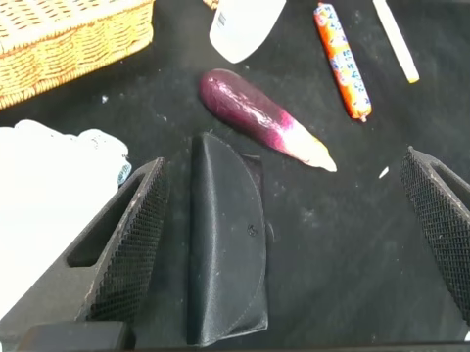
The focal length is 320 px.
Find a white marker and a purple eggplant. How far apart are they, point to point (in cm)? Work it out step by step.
White marker: at (395, 35), depth ≈ 47.5 cm
Purple eggplant: at (238, 103), depth ≈ 30.8 cm
Difference across the image ≈ 26.6 cm
Depth difference = 47.5 - 30.8 = 16.7 cm
Distance = sqrt(difference across the image^2 + depth difference^2) = sqrt(26.6^2 + 16.7^2) = 31.4 cm
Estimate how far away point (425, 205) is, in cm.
10.5
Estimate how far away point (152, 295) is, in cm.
25.4
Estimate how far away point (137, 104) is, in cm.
30.3
